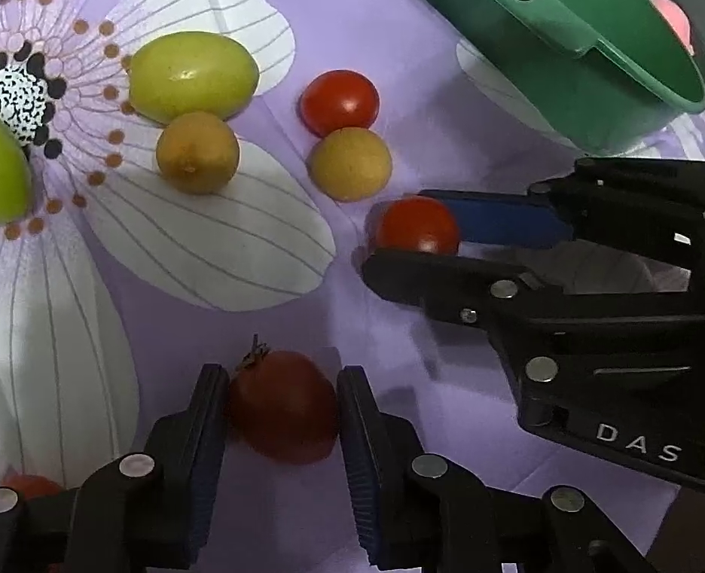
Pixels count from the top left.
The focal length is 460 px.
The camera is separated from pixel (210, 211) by 14.3 cm.
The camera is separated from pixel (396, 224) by 14.7 cm.
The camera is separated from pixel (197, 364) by 12.5 cm.
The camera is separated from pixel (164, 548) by 6.3 cm.
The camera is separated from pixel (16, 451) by 9.4 cm.
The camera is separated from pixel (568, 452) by 14.3 cm.
